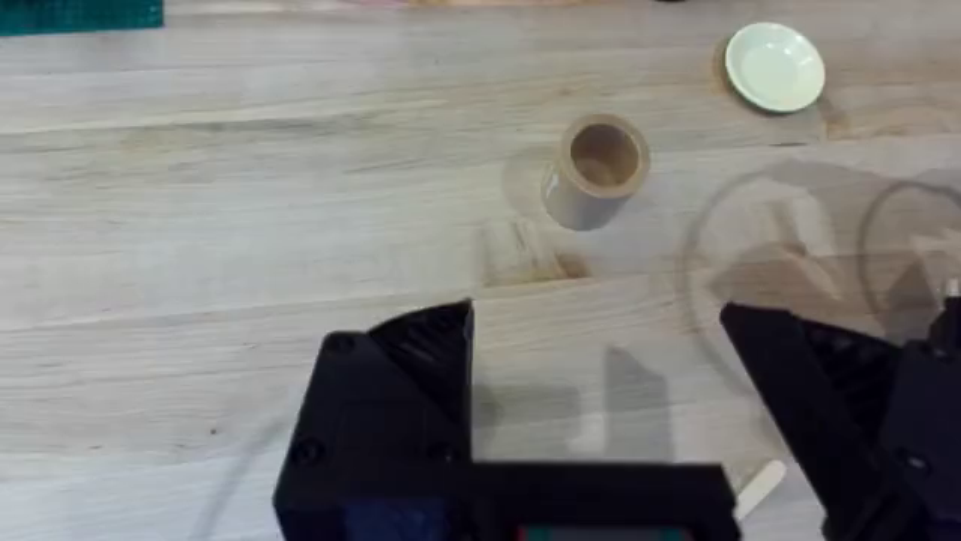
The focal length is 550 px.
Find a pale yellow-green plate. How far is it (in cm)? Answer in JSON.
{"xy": [777, 66], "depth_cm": 43.3}
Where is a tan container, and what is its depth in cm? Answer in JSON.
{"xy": [602, 166], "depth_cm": 37.4}
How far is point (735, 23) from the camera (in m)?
0.446
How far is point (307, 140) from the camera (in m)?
0.390
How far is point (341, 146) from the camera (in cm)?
39.0
